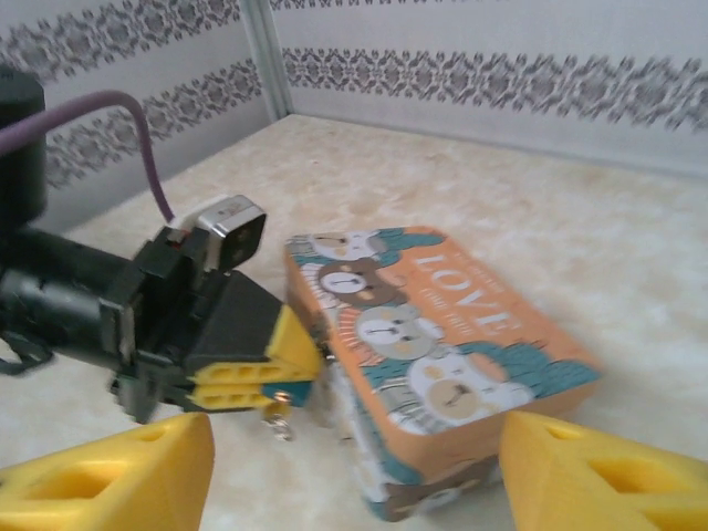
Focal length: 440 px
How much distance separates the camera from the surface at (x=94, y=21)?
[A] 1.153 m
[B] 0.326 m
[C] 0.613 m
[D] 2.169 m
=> C
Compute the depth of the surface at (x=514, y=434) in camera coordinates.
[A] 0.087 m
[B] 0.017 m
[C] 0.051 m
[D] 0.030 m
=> A
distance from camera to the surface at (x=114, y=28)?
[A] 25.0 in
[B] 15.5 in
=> A
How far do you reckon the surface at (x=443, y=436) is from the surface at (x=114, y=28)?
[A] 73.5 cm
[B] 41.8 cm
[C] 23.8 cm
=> A
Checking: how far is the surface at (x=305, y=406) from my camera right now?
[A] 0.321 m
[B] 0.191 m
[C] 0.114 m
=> A
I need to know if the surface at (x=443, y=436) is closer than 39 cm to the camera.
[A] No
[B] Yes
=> B
